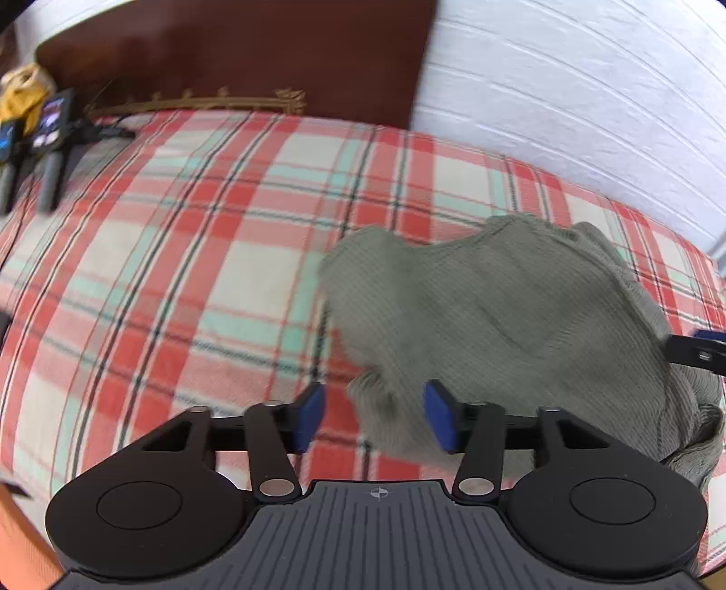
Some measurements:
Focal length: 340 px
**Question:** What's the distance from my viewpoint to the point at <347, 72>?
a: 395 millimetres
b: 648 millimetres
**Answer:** a

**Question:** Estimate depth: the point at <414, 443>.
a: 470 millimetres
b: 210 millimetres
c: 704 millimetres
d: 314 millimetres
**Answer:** b

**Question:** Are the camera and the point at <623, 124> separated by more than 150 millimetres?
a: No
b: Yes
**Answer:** b

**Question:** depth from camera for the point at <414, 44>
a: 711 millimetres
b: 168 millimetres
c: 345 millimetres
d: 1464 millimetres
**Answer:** c

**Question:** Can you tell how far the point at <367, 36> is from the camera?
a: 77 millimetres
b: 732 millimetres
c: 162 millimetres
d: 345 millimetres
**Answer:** d

